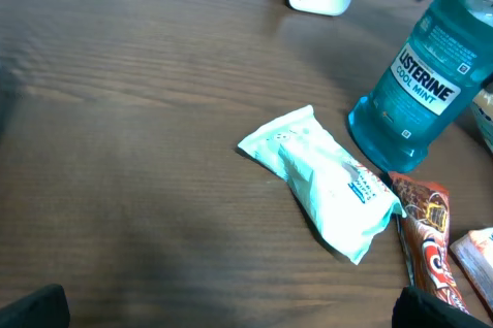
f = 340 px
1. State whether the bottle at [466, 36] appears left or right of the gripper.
That's right.
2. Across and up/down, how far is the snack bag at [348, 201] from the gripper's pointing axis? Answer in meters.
You'd move 0.08 m to the right and 0.04 m down.
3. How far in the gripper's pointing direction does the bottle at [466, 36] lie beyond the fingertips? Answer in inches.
About 6 in, forward only.
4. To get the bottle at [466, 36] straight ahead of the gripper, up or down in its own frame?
In the tool frame, the vertical direction toward the bottle at [466, 36] is up.
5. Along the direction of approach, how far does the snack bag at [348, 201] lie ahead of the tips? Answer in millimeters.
Roughly 131 mm ahead of the tips.
